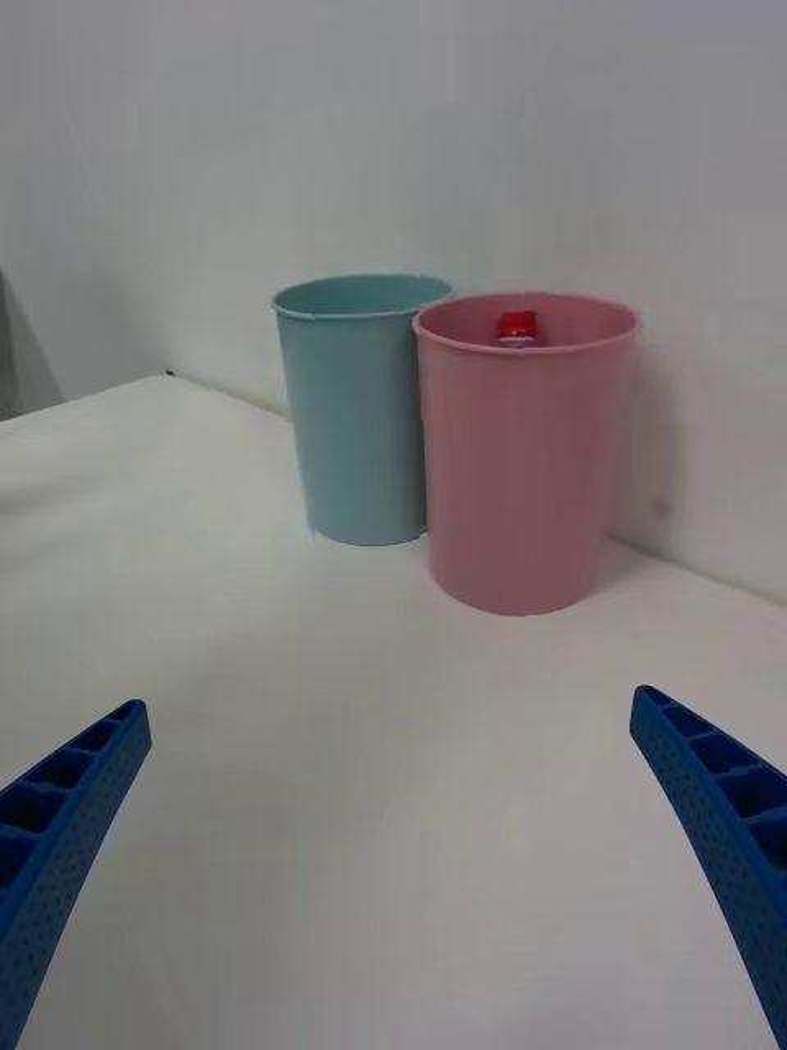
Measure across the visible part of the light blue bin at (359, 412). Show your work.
True span: about 26.5 cm
Opposite edges: (362, 274), (362, 545)
Span in pixels = 545 - 274 = 271 px
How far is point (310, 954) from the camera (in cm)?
31.9
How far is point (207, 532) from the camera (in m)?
0.668
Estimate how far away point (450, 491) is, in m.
0.503
